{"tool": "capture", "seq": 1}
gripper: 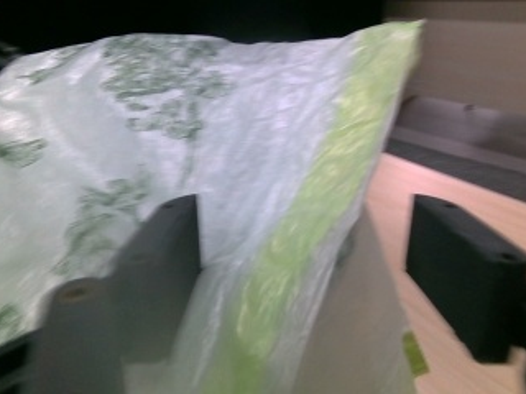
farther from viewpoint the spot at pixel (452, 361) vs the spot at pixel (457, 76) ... The spot at pixel (457, 76)
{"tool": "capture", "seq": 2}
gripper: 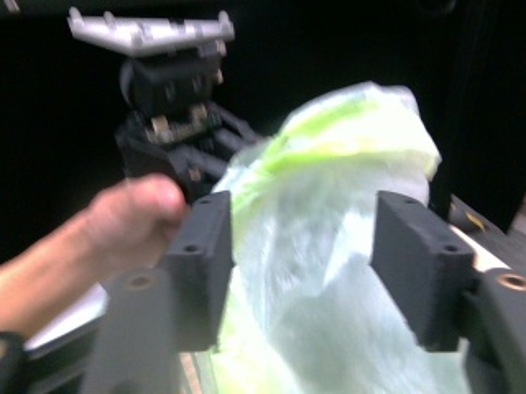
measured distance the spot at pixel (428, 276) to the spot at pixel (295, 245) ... 4 in
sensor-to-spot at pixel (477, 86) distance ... 53 in
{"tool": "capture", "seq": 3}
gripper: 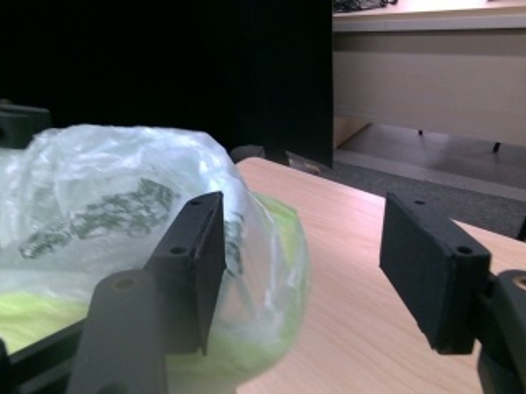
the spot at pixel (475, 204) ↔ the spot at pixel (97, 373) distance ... 67 in
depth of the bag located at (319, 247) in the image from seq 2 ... 7 in
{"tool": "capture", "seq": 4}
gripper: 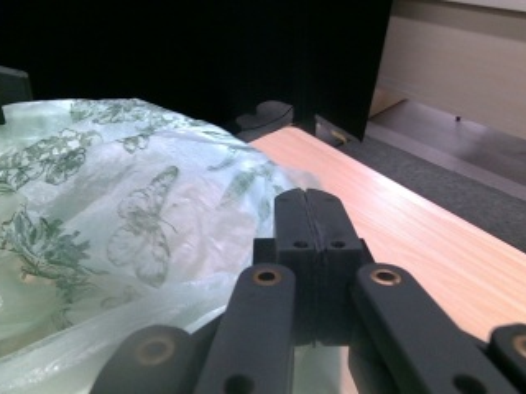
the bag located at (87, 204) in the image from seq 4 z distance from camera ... 7 in
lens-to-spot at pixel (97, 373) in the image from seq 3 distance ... 2 in
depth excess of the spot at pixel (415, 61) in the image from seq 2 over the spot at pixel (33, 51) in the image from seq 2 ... 23 in
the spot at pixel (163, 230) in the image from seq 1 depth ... 3 in
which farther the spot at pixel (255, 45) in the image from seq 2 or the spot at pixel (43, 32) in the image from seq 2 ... The spot at pixel (255, 45) in the image from seq 2
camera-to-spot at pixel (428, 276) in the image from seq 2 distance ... 3 in
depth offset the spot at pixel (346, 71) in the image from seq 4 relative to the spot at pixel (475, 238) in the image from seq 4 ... 39 in
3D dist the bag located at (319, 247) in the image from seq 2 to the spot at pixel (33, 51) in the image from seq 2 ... 38 in
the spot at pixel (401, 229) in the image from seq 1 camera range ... 18 in
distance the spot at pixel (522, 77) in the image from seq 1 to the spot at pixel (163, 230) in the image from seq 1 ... 65 in
